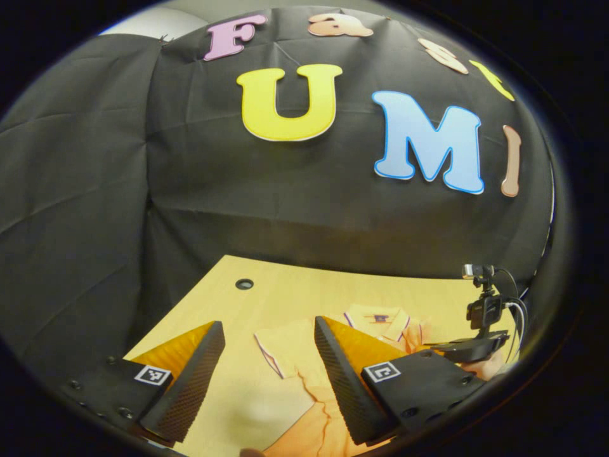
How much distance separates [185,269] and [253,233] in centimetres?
46.0

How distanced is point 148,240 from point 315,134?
3.039 feet

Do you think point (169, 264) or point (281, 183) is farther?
point (169, 264)

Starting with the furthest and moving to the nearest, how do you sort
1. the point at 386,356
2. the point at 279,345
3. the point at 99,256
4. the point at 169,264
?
the point at 169,264 → the point at 99,256 → the point at 279,345 → the point at 386,356

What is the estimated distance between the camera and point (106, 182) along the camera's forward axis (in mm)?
491

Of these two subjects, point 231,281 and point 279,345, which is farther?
point 231,281

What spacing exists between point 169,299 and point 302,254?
0.85 m

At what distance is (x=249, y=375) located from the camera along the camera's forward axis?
29.4 cm

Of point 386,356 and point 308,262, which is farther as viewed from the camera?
point 308,262

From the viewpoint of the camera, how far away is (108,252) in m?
0.53

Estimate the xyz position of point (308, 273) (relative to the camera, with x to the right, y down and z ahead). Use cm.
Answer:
(1.8, 17.9, 70.5)

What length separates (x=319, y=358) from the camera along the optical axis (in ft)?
1.20

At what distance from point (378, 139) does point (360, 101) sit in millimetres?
151

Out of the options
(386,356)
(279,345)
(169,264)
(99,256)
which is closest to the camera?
(386,356)

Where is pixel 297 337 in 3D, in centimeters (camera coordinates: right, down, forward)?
(-0.6, 29.8, 42.5)

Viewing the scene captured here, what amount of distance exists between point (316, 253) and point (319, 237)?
7.1 centimetres

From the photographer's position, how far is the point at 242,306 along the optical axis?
518 millimetres

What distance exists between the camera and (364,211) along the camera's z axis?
62.1cm

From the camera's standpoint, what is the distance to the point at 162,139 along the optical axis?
2.089ft

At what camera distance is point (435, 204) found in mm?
559

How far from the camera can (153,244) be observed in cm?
80.7

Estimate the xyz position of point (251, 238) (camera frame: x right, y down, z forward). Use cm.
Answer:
(-19.3, 4.1, 72.3)

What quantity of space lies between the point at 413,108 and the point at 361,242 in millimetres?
538
